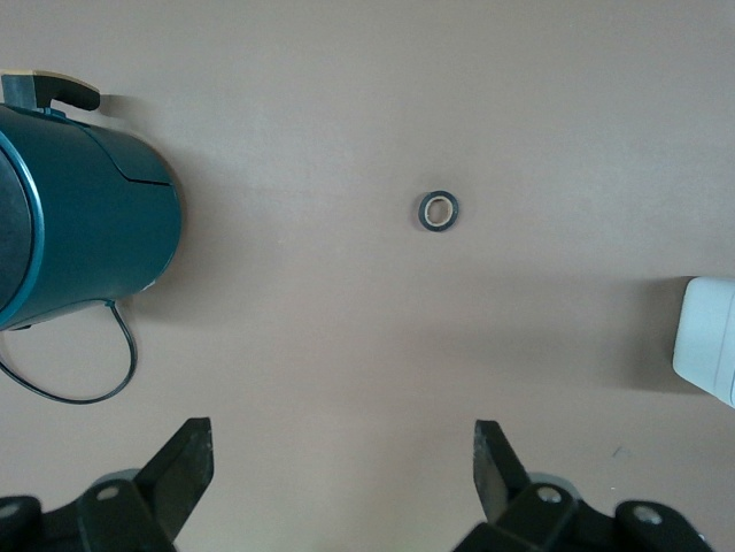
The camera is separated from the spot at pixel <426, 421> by 64.8 cm.
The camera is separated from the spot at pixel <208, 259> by 62.5 cm.
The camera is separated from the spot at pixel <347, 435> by 65.6 cm.
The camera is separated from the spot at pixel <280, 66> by 58.4 cm.
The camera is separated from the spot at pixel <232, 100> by 59.2 cm.
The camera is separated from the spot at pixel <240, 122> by 59.6 cm.
